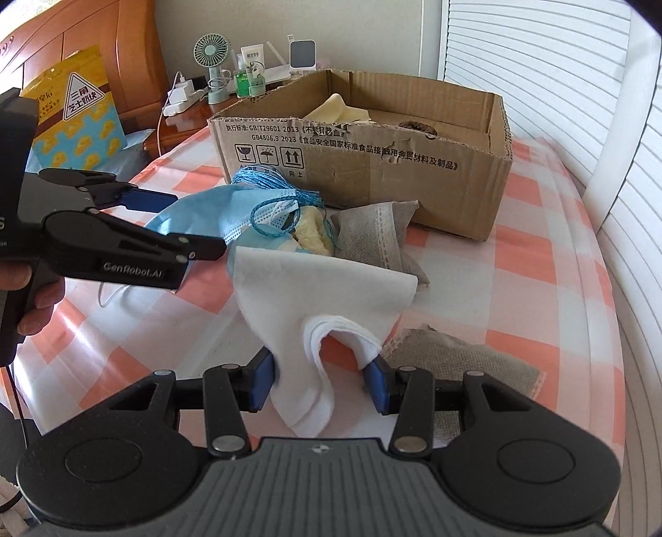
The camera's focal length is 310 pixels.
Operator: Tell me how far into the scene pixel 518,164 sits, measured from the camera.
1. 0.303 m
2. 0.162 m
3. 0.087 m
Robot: 1
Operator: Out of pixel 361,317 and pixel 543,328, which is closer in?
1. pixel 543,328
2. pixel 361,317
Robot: 2
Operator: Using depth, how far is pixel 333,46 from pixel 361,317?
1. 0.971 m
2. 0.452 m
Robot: 1
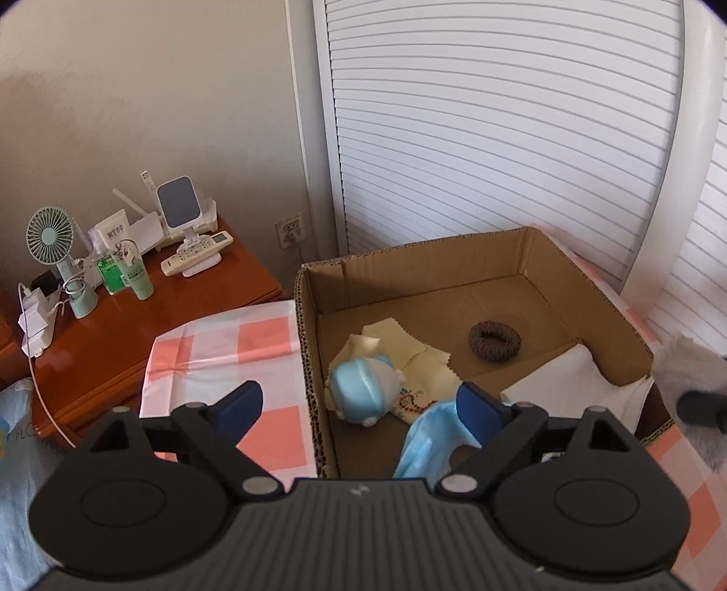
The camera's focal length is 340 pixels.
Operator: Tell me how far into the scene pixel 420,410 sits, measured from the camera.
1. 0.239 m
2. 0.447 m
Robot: 1
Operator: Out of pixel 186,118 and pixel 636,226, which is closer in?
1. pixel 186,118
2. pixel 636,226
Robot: 2
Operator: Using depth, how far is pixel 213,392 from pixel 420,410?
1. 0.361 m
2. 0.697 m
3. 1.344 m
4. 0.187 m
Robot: 4
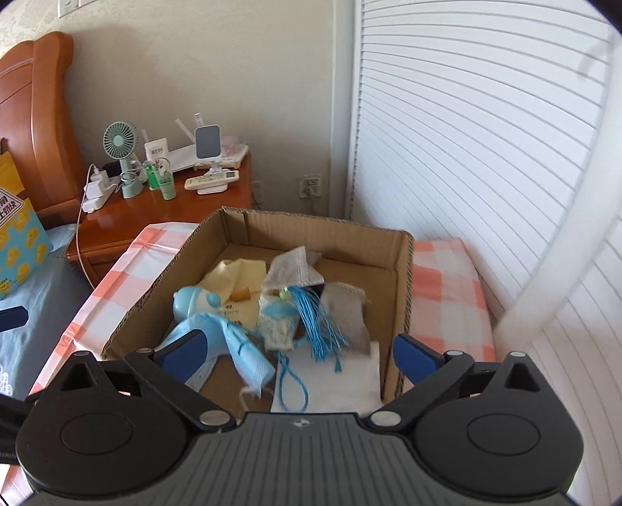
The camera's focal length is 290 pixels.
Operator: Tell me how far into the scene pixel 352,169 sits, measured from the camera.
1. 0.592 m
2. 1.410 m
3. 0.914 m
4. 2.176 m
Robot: 3
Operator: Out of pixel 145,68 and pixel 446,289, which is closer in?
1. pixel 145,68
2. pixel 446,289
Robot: 2
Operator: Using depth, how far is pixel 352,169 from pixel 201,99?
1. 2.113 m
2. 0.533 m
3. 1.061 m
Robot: 2
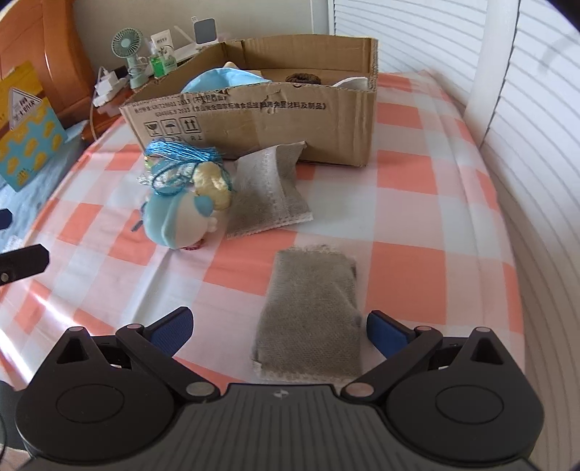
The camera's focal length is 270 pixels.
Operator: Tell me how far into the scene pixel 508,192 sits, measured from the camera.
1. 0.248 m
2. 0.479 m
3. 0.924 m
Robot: 1
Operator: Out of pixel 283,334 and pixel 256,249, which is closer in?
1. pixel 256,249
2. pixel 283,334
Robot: 2
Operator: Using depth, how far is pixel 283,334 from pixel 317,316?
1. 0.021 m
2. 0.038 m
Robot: 1
